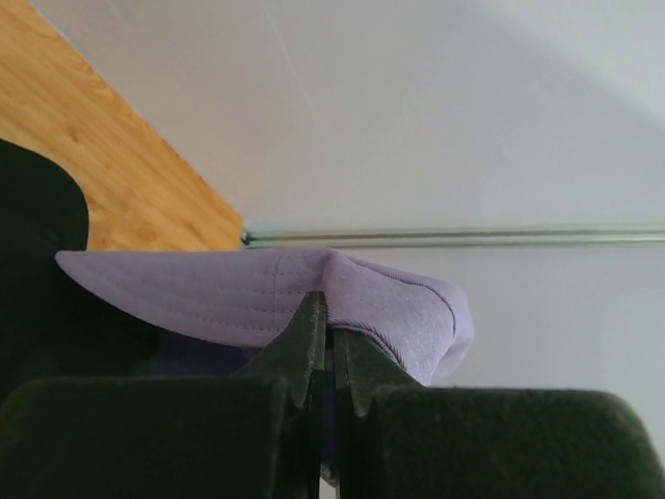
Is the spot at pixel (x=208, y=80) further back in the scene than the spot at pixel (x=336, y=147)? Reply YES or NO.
NO
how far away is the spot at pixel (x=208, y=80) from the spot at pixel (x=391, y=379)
51.8 centimetres
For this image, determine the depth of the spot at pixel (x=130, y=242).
57.5 centimetres
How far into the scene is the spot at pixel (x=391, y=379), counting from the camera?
8.2 centimetres
